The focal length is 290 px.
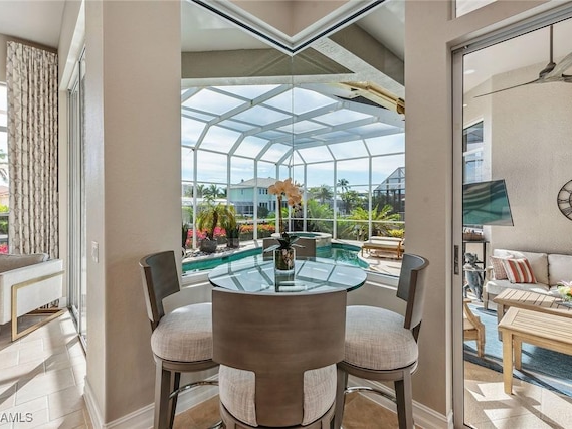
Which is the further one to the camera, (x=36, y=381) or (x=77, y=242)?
(x=77, y=242)

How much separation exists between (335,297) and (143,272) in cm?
100

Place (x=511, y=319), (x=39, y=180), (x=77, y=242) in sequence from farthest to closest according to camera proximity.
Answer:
(x=39, y=180)
(x=77, y=242)
(x=511, y=319)

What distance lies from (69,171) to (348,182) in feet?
11.9

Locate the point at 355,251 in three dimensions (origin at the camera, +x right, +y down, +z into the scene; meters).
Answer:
(0.58, 0.31, 2.41)

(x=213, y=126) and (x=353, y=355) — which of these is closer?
(x=353, y=355)

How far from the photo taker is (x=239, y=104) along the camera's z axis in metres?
2.71

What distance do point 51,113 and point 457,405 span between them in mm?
5296

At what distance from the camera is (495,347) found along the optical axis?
5.46ft

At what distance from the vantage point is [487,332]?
1704mm

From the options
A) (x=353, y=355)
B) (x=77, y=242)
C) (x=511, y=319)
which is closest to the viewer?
(x=353, y=355)

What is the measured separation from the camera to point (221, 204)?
8.07 ft

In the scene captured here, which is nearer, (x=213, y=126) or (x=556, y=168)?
(x=556, y=168)

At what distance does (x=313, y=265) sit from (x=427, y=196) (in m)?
0.96

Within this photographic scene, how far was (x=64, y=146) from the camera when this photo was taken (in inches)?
155

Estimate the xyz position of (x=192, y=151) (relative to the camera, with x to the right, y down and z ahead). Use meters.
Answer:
(-0.70, -0.47, 2.16)

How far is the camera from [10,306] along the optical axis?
9.24 ft

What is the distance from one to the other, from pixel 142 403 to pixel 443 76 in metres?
2.67

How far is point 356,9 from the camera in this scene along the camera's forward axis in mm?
2224

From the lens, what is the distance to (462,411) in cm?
175

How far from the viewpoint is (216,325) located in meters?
1.00

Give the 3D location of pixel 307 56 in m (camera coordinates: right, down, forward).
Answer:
(0.21, -1.55, 2.85)

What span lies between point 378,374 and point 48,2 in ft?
15.0
